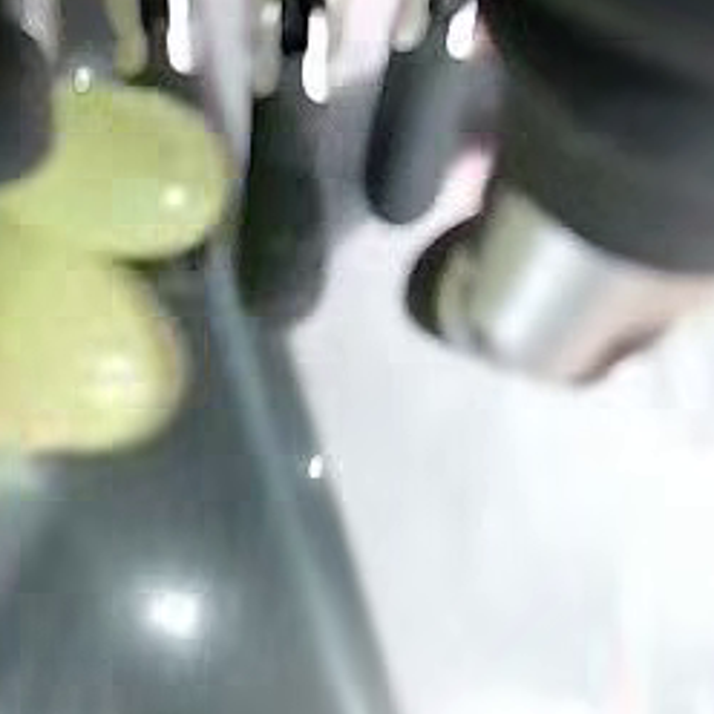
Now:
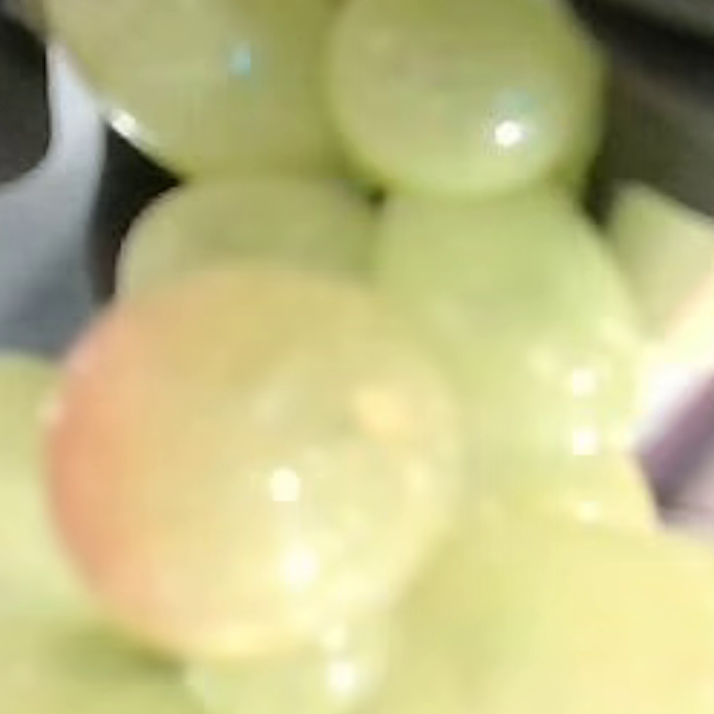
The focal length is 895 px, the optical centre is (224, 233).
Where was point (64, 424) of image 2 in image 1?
moved
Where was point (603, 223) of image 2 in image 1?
moved
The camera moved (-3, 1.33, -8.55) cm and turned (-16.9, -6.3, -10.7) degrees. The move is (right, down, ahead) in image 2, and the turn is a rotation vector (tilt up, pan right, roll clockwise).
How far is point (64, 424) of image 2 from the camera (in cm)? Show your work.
In image 1: it moved, so can't triangulate
Depth ≈ 6.4 cm
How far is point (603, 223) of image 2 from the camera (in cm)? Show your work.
In image 1: it moved, so can't triangulate
Depth ≈ 7.6 cm
